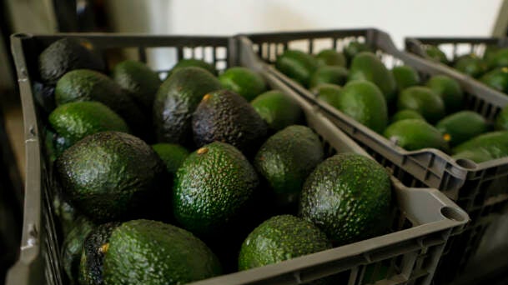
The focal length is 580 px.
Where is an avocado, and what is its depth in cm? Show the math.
Location: (153, 258)
Opposite edges: (103, 262), (214, 255)
Size in pixels = sqrt((214 - 103)^2 + (262 - 255)^2) = 111 px
Physical size ≈ 9.1 cm
Depth = focal length * physical size / size in pixels = 580 * 9.1 / 111 = 47.5 cm
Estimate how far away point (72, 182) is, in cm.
55.8
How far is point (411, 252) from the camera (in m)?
0.50
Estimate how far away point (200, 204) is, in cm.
54.9
